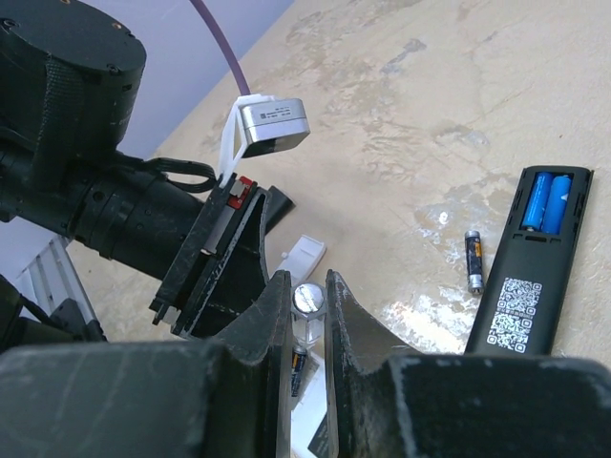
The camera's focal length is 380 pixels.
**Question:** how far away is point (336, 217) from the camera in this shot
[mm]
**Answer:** 328mm.

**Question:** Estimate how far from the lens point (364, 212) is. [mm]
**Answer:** 315mm.

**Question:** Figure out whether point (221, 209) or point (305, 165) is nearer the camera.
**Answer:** Point (221, 209).

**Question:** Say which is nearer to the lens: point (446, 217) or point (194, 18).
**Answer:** Point (446, 217).

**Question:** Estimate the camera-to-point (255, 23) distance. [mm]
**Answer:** 675mm.

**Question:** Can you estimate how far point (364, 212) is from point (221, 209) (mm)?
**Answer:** 139mm.

